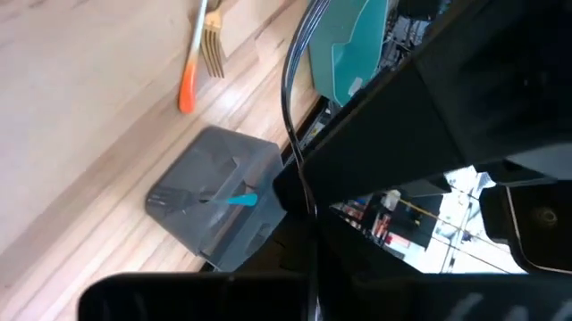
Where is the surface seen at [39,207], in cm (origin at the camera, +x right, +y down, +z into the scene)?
(-17.4, 3.2, 20.4)

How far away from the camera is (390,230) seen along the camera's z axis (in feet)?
9.53

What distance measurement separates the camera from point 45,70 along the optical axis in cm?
17.6

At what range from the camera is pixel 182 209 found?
0.887 ft

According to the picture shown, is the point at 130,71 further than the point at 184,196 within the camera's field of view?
No

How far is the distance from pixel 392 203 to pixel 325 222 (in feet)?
10.32

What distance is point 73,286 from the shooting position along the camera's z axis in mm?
256

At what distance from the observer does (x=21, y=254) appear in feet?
0.68

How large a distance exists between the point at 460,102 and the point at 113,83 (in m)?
0.23

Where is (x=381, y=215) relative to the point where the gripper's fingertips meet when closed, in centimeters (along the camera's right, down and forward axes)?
(98.5, 52.6, 286.6)

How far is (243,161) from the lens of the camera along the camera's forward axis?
0.29 meters

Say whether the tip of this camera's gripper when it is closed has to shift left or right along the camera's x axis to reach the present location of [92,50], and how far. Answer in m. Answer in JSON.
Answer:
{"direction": "left", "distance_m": 0.140}

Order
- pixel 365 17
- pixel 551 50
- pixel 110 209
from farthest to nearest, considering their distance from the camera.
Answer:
pixel 365 17 → pixel 110 209 → pixel 551 50

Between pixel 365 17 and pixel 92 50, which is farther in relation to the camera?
pixel 365 17

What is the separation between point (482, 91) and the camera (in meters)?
0.06

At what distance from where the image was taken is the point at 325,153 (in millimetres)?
81

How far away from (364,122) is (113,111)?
21.9 centimetres

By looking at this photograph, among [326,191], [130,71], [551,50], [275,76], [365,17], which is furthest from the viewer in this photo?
[365,17]

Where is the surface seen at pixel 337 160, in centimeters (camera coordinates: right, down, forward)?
(1.5, -0.1, 8.0)

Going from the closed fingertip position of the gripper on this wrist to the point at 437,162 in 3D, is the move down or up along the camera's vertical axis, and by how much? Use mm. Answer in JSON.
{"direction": "up", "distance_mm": 18}

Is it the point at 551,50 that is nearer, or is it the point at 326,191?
the point at 551,50

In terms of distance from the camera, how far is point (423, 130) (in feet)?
0.22

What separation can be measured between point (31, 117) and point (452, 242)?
134.33 inches

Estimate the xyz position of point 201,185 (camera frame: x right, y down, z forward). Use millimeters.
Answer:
(-81, 23, 283)

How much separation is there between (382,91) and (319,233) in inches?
1.65

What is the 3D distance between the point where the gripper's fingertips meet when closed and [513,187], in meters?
0.10

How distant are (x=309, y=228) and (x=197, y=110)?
0.26 metres
